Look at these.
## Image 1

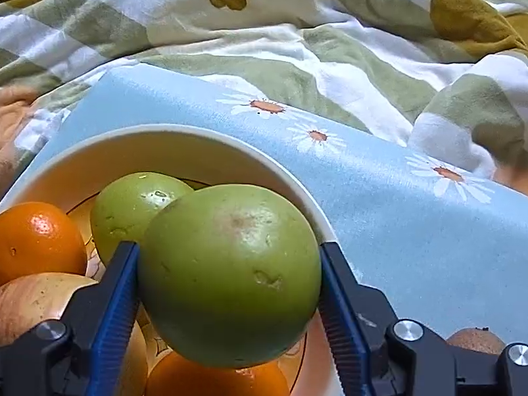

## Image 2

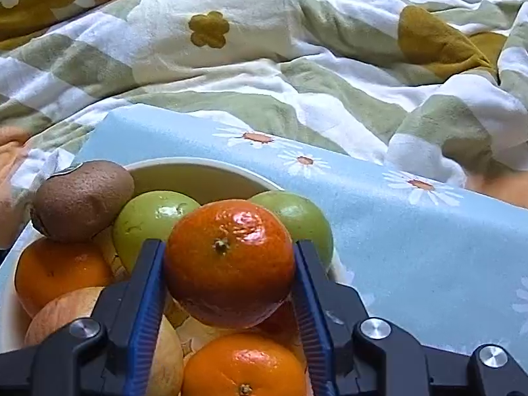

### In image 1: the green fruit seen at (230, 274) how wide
Roughly 1.9 in

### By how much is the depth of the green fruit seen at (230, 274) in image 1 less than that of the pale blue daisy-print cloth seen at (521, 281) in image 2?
4.2 in

